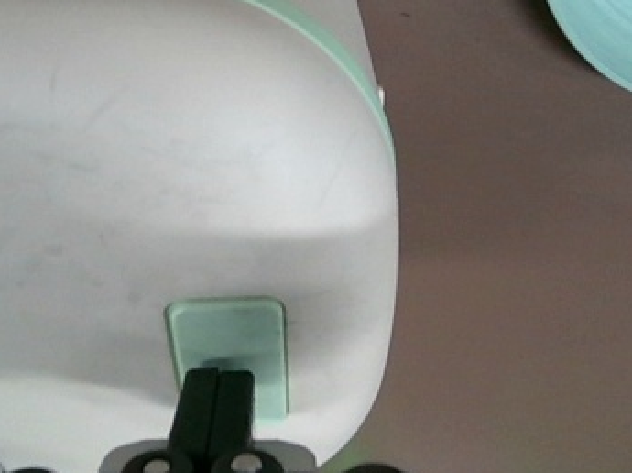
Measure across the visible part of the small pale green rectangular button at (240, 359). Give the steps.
True size ≈ 2.5 cm
Edge pixels: (173, 359), (286, 359)
Size in the image = 286 - 173 = 113 px
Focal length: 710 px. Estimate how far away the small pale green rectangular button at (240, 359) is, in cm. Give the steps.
Distance = focal length · true size / size in the image = 710 · 2.5 / 113 = 15.7 cm
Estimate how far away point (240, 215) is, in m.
0.138
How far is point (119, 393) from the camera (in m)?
0.167
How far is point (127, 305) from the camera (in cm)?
15.0
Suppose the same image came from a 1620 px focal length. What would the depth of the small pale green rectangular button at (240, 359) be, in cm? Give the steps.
Distance = focal length · true size / size in the image = 1620 · 2.5 / 113 = 35.8 cm
